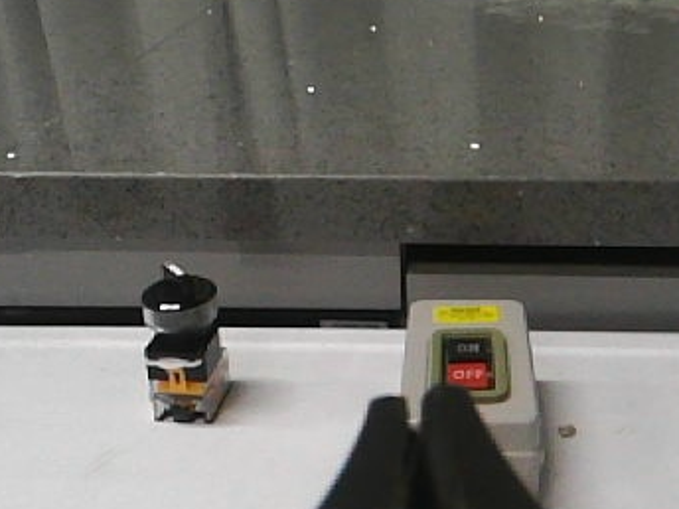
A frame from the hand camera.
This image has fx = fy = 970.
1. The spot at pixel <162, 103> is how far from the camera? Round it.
65 cm
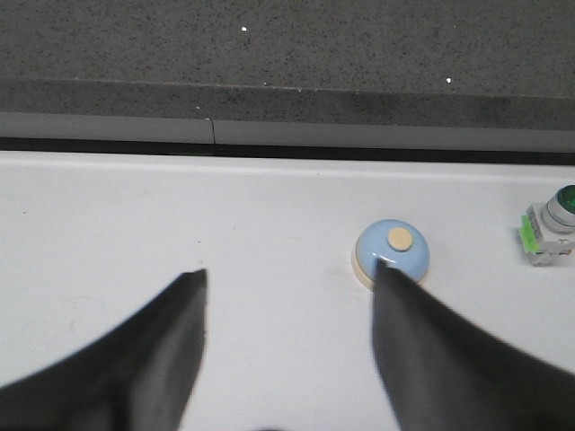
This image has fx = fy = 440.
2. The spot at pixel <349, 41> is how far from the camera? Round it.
41 cm
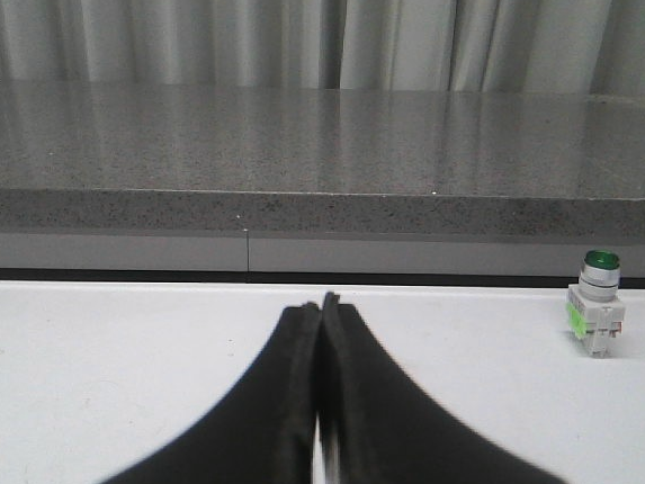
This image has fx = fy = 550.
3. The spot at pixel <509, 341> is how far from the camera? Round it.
47 cm
